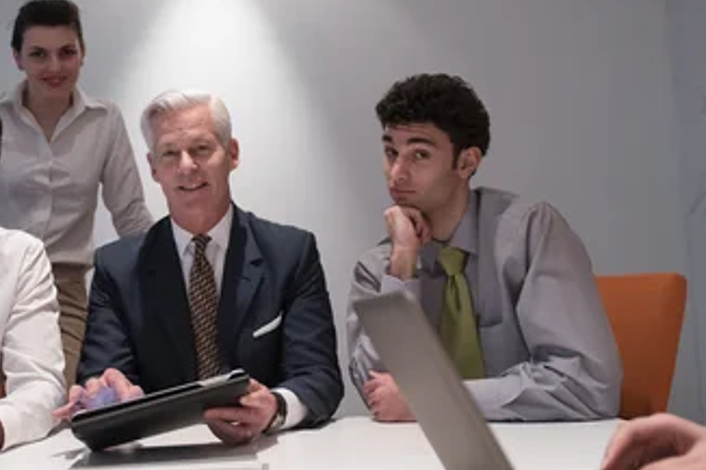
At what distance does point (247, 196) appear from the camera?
13.1 ft

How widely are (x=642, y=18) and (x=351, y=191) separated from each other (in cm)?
164

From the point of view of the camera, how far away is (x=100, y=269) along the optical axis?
2051 millimetres

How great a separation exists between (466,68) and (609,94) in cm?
70

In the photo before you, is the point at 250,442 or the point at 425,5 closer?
the point at 250,442

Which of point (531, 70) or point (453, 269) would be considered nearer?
point (453, 269)

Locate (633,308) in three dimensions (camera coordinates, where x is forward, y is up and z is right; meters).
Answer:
(2.24, -0.19, 0.72)

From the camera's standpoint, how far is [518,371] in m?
1.85

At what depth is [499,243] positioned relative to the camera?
2.07 metres

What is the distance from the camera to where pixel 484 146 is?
2317 mm

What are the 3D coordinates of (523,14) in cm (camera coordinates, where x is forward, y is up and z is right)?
(413, 108, 82)

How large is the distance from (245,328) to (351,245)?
6.73 ft

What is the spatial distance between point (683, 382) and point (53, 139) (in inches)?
119

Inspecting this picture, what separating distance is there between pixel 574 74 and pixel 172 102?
260 cm

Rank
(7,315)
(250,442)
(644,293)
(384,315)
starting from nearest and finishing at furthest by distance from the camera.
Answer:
(384,315) < (250,442) < (7,315) < (644,293)

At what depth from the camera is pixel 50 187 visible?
2.94 meters

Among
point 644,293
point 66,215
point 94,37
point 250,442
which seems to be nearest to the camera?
point 250,442

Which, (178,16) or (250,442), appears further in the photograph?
(178,16)

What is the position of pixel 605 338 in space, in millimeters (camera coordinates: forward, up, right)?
(1896, -227, 549)

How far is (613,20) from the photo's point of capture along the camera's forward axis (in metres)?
4.15

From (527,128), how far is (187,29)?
5.61 ft

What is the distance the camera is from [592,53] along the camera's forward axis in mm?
4138

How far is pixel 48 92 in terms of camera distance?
9.52 ft
